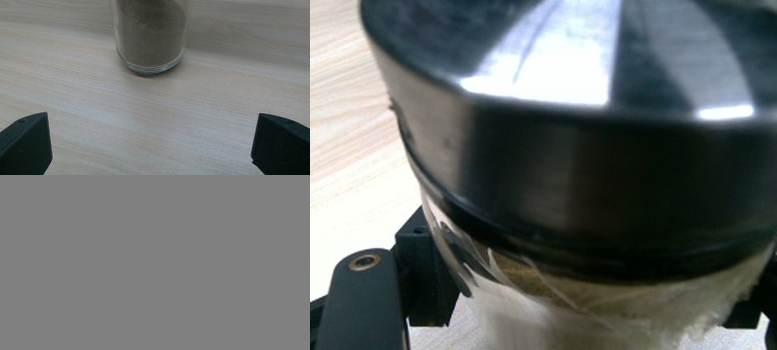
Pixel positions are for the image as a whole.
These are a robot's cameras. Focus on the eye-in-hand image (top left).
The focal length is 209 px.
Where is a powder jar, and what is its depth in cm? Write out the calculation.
Location: (151, 33)
Opposite edges: (114, 31), (185, 31)
Size in the image = 185 − 114 = 71 px
True size ≈ 5.2 cm
Depth = focal length × true size ÷ size in the image = 209 × 5.2 ÷ 71 = 15.3 cm
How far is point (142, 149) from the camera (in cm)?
12.9
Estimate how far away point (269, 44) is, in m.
0.180
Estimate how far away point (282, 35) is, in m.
0.187
